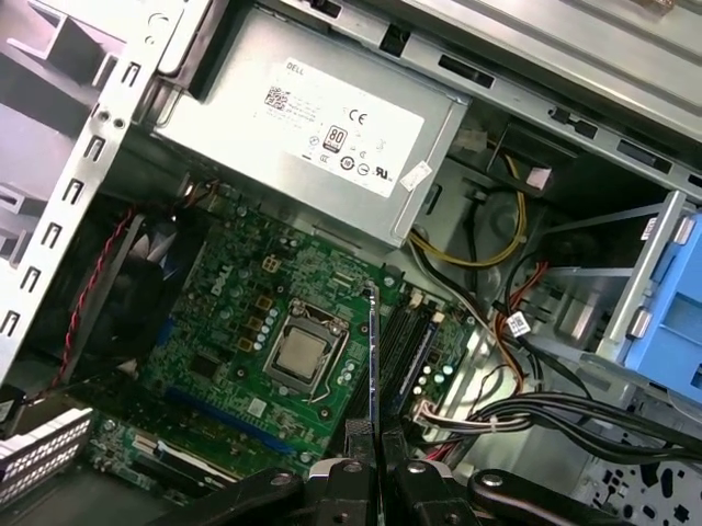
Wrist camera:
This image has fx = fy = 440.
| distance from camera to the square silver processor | 13.6 inches |
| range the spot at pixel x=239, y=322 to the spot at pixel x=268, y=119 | 7.4 inches |
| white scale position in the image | no white scale visible |
